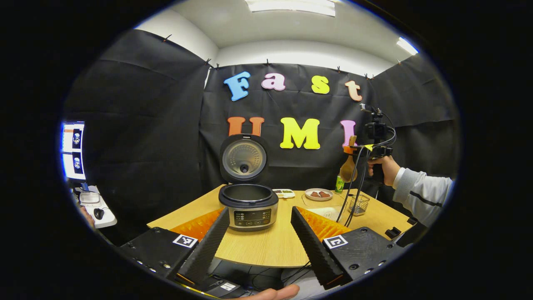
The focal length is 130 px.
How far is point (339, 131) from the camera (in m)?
0.999
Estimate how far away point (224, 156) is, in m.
0.528
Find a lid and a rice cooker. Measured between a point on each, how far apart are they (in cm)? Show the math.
Lid: pixel (243, 150), depth ≈ 53.8 cm
Rice cooker: pixel (250, 200), depth ≈ 40.5 cm
Difference in the image plane ≈ 19.1 cm
Depth difference = 53.8 - 40.5 = 13.3 cm
Straight-line distance = √(difference in the image plane² + depth difference²) = √(19.1² + 13.3²) = 23.3 cm
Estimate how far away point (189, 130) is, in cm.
97.0
